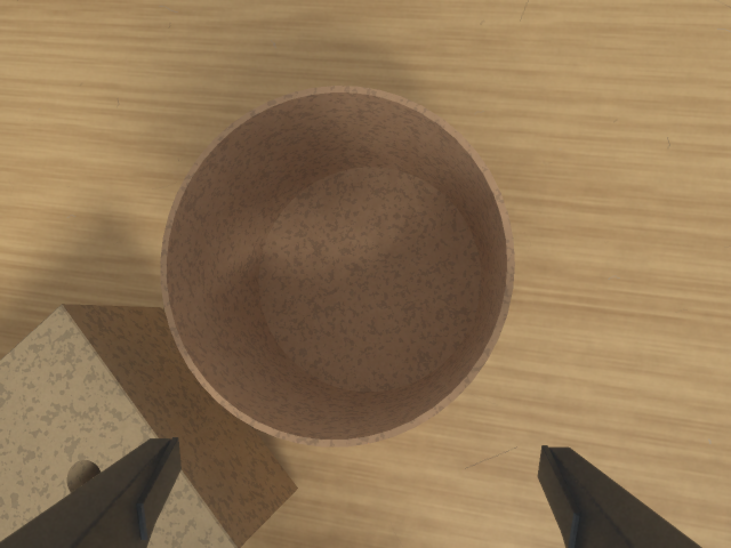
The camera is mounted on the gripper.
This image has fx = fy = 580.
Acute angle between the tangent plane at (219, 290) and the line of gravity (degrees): 5
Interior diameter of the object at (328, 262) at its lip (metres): 0.095
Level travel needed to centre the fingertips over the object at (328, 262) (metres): 0.048
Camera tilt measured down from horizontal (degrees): 79
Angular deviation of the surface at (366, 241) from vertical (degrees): 90
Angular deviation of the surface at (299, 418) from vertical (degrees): 2
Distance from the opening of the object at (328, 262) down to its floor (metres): 0.062
